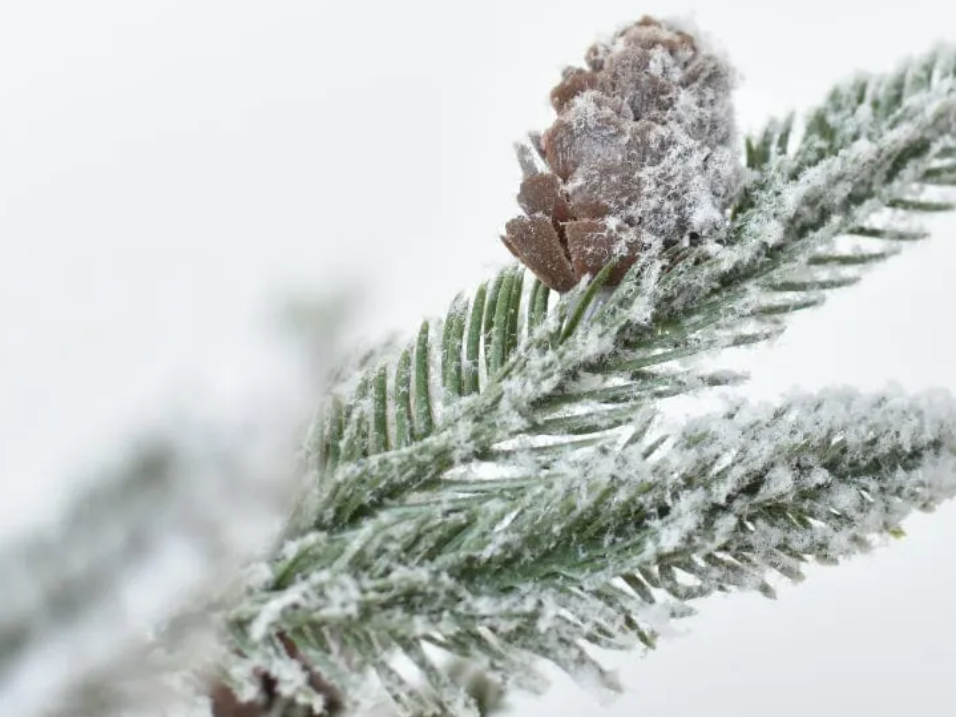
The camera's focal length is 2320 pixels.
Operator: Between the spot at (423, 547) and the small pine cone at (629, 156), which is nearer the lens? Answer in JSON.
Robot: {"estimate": "spot at (423, 547)"}
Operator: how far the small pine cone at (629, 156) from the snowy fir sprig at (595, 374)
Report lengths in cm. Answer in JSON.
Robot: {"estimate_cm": 2.4}
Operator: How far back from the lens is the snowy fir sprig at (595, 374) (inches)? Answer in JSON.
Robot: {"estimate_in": 9.5}
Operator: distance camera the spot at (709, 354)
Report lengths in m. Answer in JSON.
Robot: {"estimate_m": 0.243}
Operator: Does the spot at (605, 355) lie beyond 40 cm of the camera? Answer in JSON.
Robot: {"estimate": false}
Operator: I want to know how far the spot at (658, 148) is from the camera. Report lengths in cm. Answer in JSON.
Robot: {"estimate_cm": 24.7}
